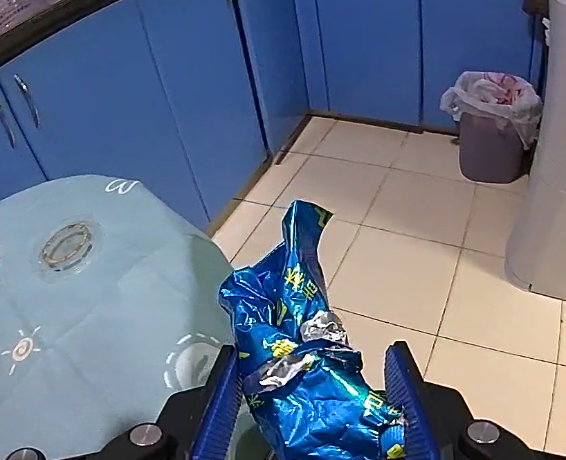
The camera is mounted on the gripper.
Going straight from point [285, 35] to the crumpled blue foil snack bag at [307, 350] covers 145.6 centimetres.
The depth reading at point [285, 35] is 137.9 centimetres.
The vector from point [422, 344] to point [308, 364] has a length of 88.1 centimetres.
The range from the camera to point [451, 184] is 128.3 centimetres.
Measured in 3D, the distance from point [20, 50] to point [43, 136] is 17.4 centimetres.
